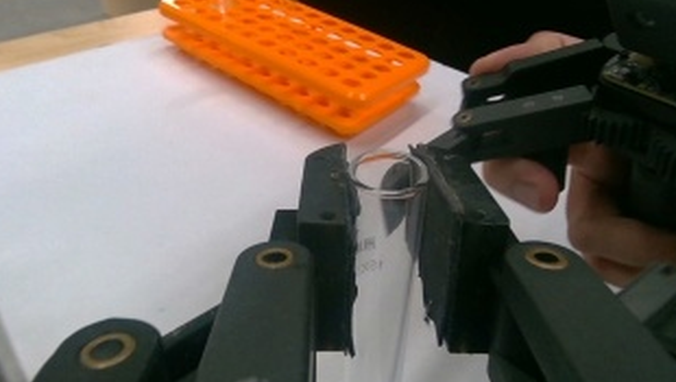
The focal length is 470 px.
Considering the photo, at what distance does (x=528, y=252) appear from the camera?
0.242ft

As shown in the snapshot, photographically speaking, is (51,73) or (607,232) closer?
(607,232)

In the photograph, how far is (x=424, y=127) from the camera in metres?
0.428

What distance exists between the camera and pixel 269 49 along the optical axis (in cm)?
39.6

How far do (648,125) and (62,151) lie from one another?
339 mm

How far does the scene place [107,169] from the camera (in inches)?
12.54

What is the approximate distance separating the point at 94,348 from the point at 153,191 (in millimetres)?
267

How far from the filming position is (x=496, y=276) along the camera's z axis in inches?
2.96

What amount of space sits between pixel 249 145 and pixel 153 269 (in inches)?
5.39

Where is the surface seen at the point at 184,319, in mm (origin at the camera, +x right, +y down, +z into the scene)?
(-78, 65, 239)

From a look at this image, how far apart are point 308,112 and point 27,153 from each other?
20.6cm

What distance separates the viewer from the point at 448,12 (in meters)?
1.077

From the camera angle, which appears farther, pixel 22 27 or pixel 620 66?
pixel 22 27

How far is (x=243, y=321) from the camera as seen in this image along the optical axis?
0.060 m

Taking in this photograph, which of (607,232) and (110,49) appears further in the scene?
(110,49)

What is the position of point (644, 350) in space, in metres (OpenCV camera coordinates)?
(0.034, 0.018, 0.054)

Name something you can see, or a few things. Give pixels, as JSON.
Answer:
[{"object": "clear glass tube", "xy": [384, 287]}]

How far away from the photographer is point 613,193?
202 millimetres
